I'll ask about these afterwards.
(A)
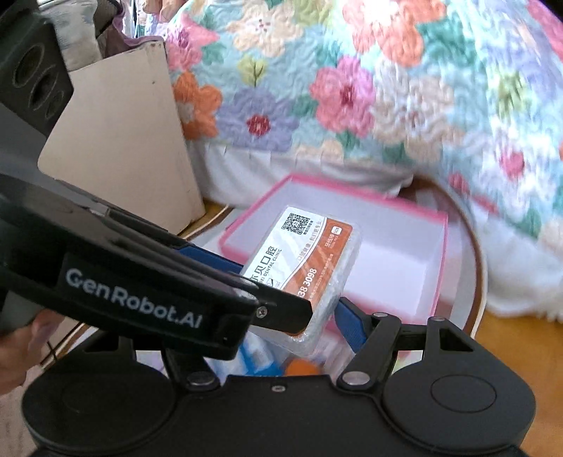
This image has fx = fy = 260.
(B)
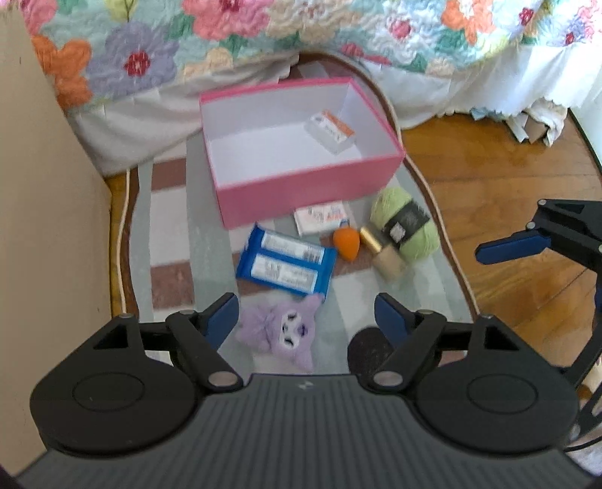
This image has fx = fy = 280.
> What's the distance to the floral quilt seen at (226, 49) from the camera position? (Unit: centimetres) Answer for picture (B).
41.4 centimeters.
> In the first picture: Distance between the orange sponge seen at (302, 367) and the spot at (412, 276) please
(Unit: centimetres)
24.4 centimeters.
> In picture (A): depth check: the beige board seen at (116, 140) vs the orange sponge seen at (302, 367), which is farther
The beige board.
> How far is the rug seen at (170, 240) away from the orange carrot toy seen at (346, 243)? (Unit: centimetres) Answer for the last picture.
26.6 centimeters.
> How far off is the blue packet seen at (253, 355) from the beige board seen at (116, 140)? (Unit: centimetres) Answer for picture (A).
38.7 centimeters.
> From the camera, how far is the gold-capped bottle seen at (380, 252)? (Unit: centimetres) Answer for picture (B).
40.1 centimeters.
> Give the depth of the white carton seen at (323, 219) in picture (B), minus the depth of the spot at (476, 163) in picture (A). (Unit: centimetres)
15.8 centimeters.
